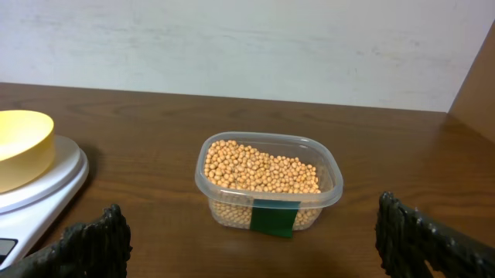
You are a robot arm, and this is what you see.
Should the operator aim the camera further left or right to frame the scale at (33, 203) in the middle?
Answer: Left.
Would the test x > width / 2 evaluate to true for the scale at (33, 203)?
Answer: No.
